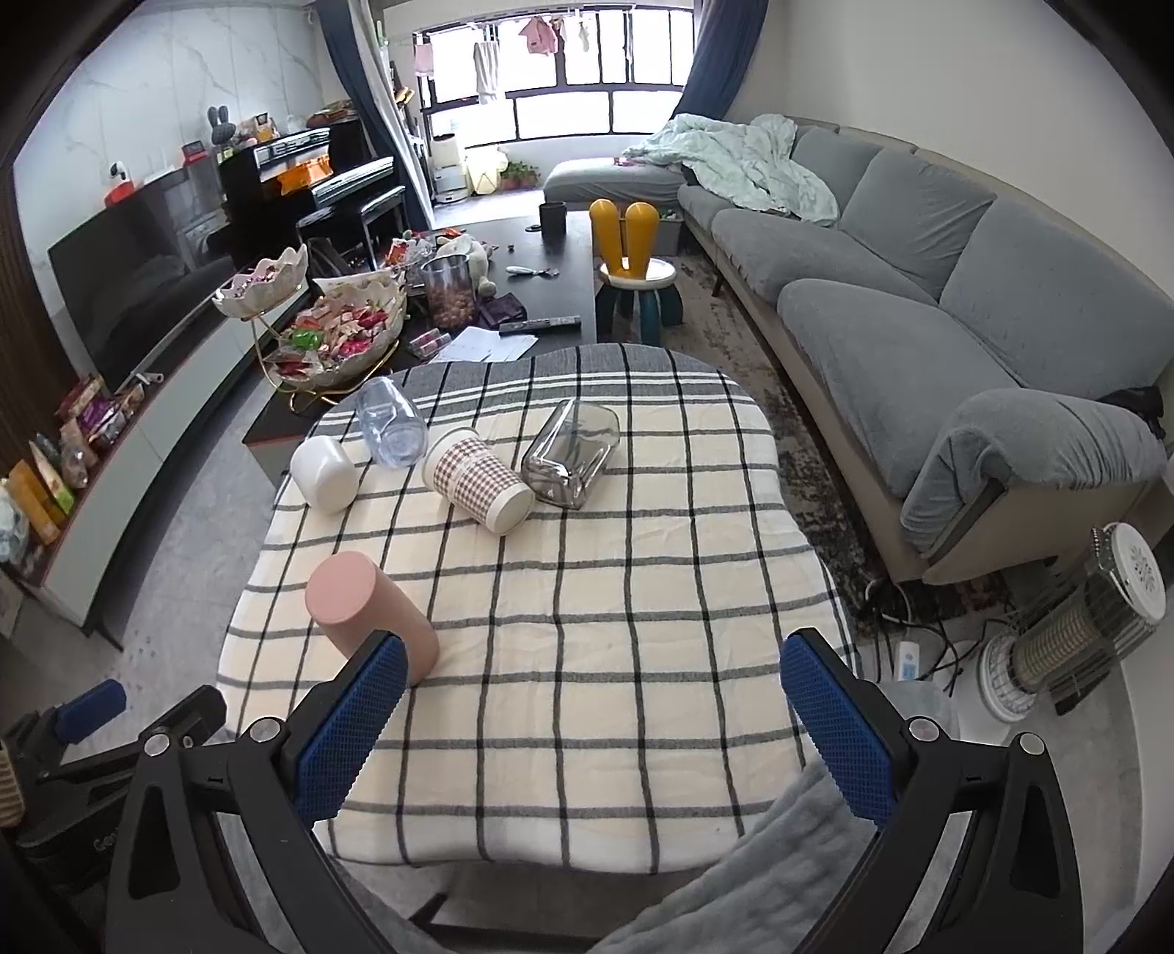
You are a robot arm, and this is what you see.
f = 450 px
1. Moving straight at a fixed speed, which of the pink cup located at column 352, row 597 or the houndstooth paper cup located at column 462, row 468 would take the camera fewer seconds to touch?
the pink cup
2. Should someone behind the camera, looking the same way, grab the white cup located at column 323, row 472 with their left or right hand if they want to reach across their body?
right
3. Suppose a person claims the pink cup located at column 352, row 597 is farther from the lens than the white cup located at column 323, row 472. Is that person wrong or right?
wrong
